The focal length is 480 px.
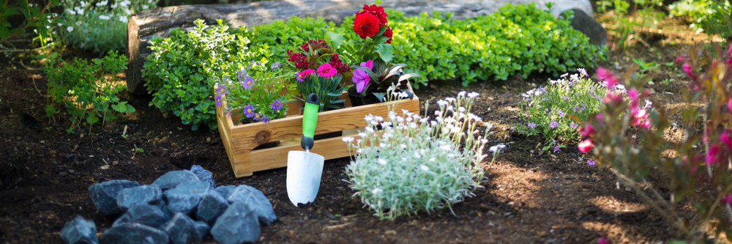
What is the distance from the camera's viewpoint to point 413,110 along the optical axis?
2893mm

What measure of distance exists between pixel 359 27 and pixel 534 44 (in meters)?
1.97

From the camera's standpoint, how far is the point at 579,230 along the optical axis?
2.05m

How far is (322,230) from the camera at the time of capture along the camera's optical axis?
212 centimetres

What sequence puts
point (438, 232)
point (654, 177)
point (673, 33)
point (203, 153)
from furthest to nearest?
point (673, 33)
point (203, 153)
point (654, 177)
point (438, 232)

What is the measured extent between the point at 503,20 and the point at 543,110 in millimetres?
1504

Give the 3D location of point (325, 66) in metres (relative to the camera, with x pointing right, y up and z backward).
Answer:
(-0.23, 0.31, -2.66)

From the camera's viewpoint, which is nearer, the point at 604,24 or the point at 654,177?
the point at 654,177

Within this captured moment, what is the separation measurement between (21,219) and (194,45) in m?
1.47

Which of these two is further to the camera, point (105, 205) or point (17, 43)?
point (17, 43)

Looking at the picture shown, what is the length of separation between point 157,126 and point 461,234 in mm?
2334

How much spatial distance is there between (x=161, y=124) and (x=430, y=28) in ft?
7.85

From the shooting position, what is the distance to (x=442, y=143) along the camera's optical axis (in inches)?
88.6

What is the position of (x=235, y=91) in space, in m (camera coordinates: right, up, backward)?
(-0.75, 0.17, -2.75)

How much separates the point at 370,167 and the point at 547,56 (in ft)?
8.32

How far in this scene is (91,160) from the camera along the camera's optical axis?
9.37ft

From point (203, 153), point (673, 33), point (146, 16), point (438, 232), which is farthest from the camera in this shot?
point (673, 33)

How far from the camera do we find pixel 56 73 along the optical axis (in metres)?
3.05

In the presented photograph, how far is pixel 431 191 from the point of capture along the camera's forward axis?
2.14 m

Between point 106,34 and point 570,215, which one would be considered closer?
point 570,215

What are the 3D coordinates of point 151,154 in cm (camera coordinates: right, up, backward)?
(-136, -20, -302)

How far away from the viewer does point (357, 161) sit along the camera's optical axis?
2270 mm

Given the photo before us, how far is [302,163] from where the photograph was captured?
2.43 metres
